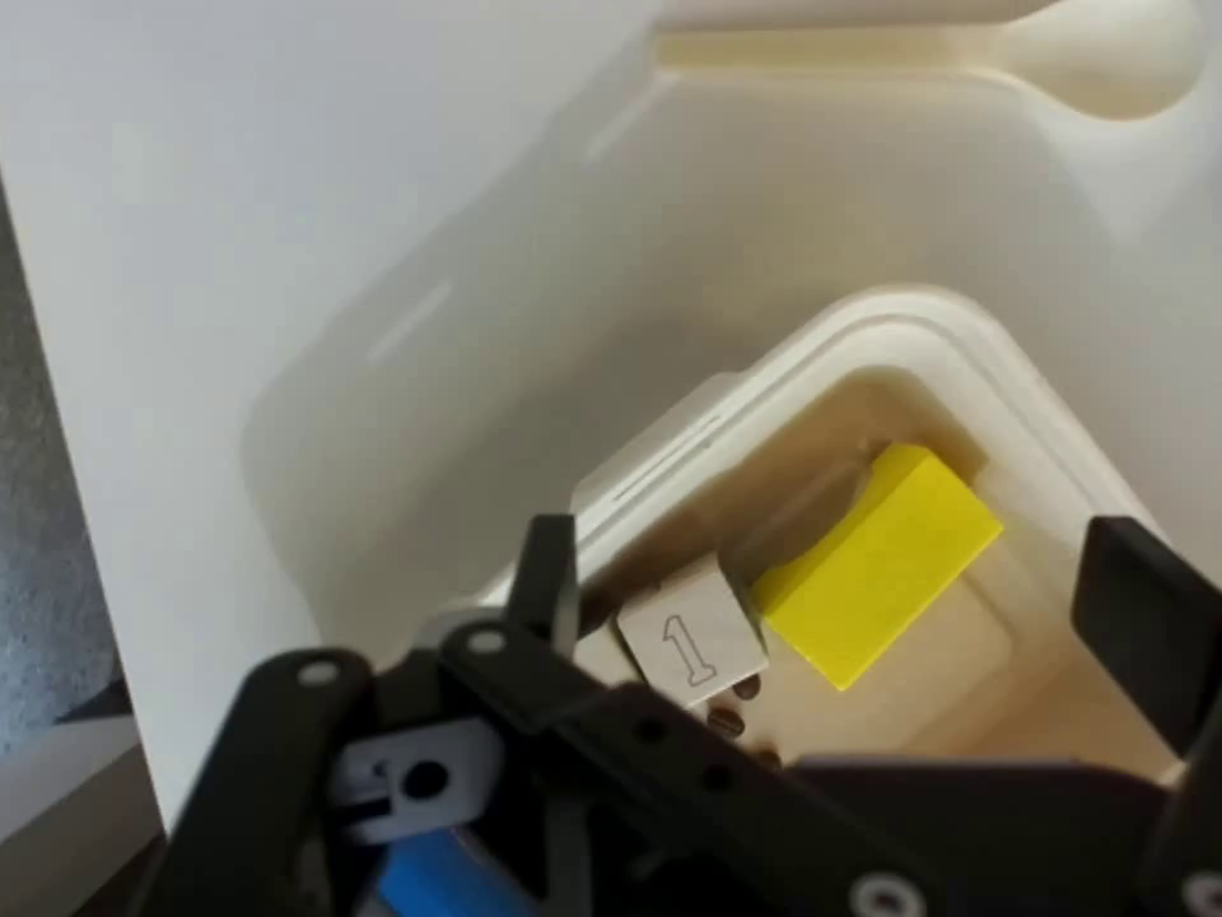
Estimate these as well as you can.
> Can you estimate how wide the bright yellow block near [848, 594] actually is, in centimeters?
3.1
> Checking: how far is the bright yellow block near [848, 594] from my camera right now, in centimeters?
23.7
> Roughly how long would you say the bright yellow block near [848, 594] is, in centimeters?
5.9
